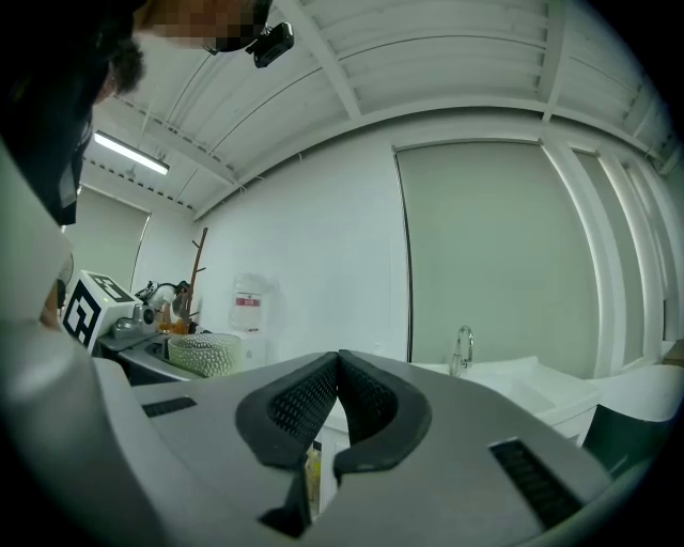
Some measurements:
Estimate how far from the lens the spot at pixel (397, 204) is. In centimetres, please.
100.2 centimetres

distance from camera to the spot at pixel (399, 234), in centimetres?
95.0 centimetres

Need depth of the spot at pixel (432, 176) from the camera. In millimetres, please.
1090 millimetres

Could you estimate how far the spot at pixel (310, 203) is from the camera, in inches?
53.1 inches

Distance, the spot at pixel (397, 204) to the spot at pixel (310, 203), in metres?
0.746 metres

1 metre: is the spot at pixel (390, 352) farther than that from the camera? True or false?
false

